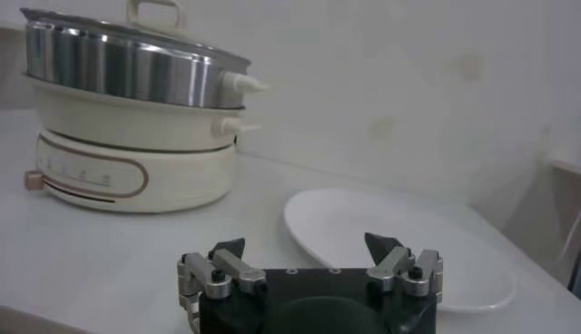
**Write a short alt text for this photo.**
Gripper facing cooker and plate on counter

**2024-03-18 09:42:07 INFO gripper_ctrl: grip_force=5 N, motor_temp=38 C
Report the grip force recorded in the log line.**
The recorded grip force is 5 N.

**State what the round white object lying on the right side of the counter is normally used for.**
Serving food

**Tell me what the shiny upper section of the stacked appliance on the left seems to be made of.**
It seems to be made of stainless steel or a similar polished metal.

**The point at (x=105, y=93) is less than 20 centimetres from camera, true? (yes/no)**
no

